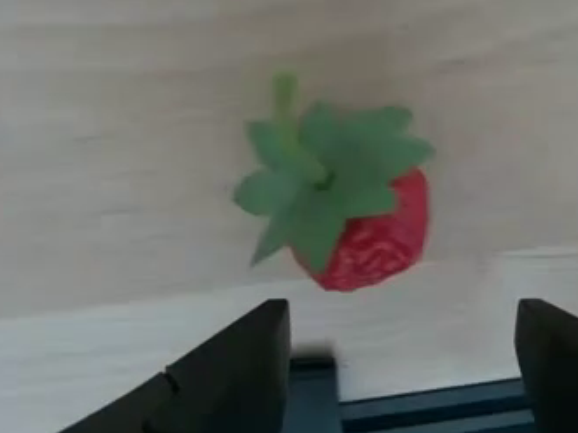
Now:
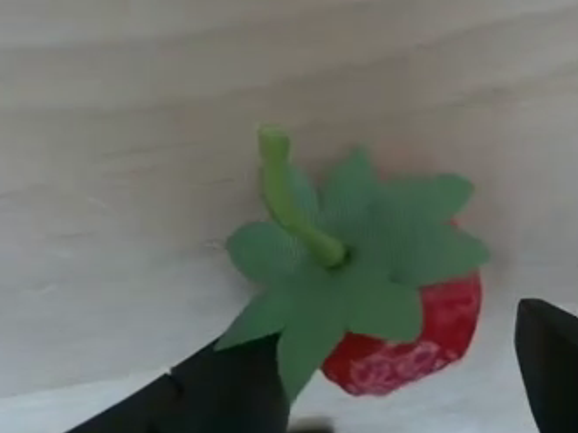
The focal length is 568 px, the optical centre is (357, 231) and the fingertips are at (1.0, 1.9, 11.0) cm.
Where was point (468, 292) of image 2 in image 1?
[416, 191]
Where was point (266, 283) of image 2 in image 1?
[271, 214]
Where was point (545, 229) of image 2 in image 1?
[502, 178]
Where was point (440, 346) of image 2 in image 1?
[396, 246]
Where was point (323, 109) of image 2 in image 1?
[326, 72]
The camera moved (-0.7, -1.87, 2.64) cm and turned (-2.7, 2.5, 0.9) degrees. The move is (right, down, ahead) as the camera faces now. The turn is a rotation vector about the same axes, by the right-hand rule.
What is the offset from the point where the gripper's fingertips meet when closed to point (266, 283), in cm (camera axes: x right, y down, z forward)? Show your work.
Match in image 1: (271, 214)
Lens distortion: small
Corrected for the turn = (271, 214) rotated by (2.7, -2.5, -0.9) degrees = (245, 188)
Disparity in y = 188 − 283 = -95 px
Pixels from centre = 188 − 231 = -43 px
Depth = (focal length × move down − pixels from centre × move ahead) / disparity = (568 × (-1.87) − (-43) × 2.64) / (-95) = (-1062.16 − (-113.52)) / (-95) = -948.64 / (-95) = 10.0 cm
Right of the camera = (x − centre x) × depth / focal length = (266 − 357) × 10.0 / 568 = -1.6 cm
Down from the camera = (y − centre y) × depth / focal length = (283 − 231) × 10.0 / 568 = 0.9 cm
Offset = (right, down, depth) − fingertips = (-1.6, 0.9, 10.0) − (1.0, 1.9, 11.0) = (-2.6, -1.0, -1.0) cm
Between the fingers? maybe
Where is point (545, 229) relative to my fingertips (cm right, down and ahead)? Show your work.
Match in image 1: (502, 178)
Lens distortion: small
Corrected for the turn = (502, 178) rotated by (2.7, -2.5, -0.9) degrees = (476, 149)
Disparity in y = 149 − 229 = -80 px
Pixels from centre = 149 − 231 = -82 px
Depth = (focal length × move down − pixels from centre × move ahead) / disparity = (568 × (-1.87) − (-82) × 2.64) / (-80) = (-1062.16 − (-216.48)) / (-80) = -845.68 / (-80) = 10.6 cm
Right of the camera = (x − centre x) × depth / focal length = (545 − 357) × 10.6 / 568 = 3.5 cm
Down from the camera = (y − centre y) × depth / focal length = (229 − 231) × 10.6 / 568 = 0.0 cm
Offset = (right, down, depth) − fingertips = (3.5, 0.0, 10.6) − (1.0, 1.9, 11.0) = (2.5, -1.9, -0.4) cm
Between the fingers? no
